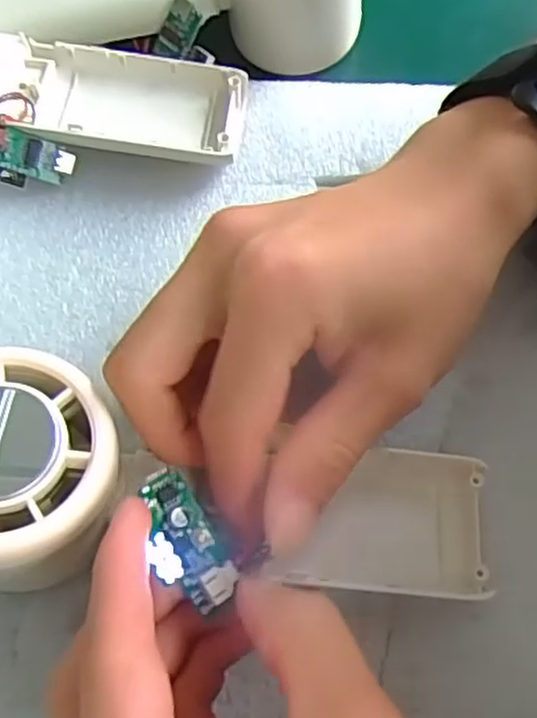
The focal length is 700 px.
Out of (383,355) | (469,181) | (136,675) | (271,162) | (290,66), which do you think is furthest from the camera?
(290,66)

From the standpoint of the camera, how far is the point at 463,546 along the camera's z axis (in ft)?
0.682

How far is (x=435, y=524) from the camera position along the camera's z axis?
0.704 ft

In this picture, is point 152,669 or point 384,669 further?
point 384,669

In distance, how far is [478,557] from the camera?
0.670 ft

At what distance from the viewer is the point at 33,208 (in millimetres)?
272

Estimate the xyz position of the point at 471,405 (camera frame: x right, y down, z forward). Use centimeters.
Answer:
(7.0, 1.6, 23.8)

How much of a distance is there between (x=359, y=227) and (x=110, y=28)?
0.552 ft

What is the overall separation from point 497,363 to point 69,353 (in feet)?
0.490

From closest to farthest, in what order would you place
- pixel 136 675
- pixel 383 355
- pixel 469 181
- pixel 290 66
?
pixel 136 675 → pixel 383 355 → pixel 469 181 → pixel 290 66

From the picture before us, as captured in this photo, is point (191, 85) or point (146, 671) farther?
point (191, 85)

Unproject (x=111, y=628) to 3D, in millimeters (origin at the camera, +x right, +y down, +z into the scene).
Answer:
(-33, 56, 147)

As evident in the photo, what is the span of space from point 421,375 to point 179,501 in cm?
7.2

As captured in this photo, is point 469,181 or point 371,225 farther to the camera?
point 469,181

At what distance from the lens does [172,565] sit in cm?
17.0

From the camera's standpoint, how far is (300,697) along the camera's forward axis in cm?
14.2

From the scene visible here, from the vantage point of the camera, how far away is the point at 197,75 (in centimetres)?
27.9

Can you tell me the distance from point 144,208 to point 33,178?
4.3 cm

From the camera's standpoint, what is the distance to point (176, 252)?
264 millimetres

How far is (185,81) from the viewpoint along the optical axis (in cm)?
28.1

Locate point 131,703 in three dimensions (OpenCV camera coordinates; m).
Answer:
(-0.027, 0.067, 0.136)

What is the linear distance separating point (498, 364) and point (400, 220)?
82mm

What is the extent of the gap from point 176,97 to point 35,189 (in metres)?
0.066
